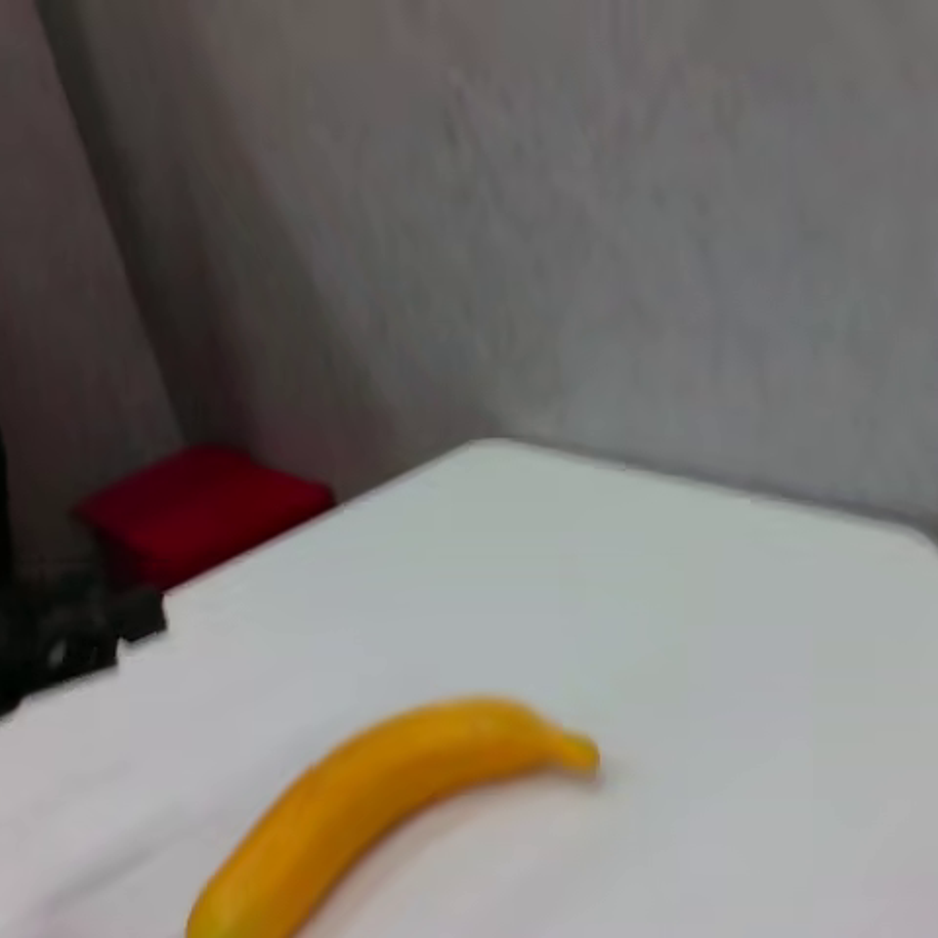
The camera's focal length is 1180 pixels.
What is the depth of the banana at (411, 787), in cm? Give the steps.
Actual size ≈ 16.3 cm
Endpoints: (196, 903), (542, 718)
Apparent size = sqrt((542 - 196)^2 + (903 - 718)^2) = 392 px
Depth = focal length * actual size / apparent size = 1180 * 16.3 / 392 = 49.1 cm
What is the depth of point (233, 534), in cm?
125.5
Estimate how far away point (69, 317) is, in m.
1.446
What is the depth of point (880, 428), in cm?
64.5
